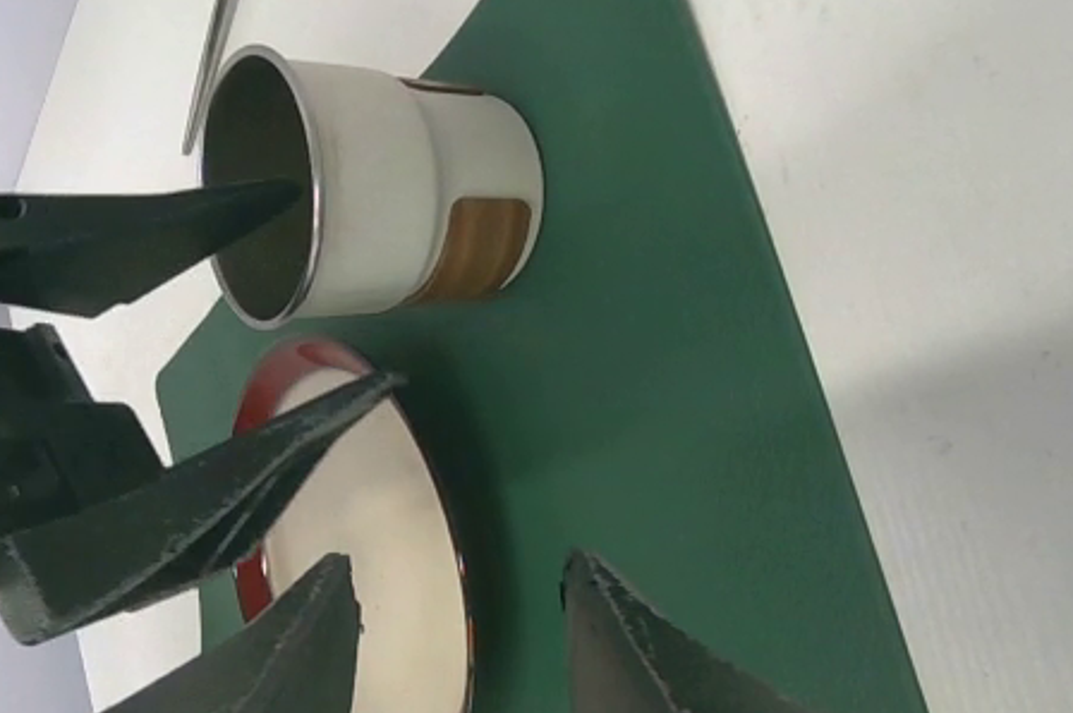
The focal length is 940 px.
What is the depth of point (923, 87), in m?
0.194
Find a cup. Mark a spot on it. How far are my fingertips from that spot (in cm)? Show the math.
Where the fingertips would meet: at (461, 570), depth ~ 14.9 cm
Cup: at (415, 173), depth ~ 25.4 cm
Ahead = object depth - fingertip depth = 25.4 - 14.9 = 10.5 cm
Right of the fingertips ~ -1.3 cm
Down from the fingertips ~ -9.6 cm
Total distance = sqrt(ahead**2 + right**2 + down**2) = sqrt(10.5**2 + (-1.3)**2 + (-9.6)**2) = 14.3 cm
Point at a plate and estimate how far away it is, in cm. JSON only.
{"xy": [367, 506], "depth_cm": 38.5}
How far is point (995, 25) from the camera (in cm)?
18.1
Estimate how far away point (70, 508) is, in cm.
23.4
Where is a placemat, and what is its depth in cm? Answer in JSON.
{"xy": [628, 410], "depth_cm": 27.5}
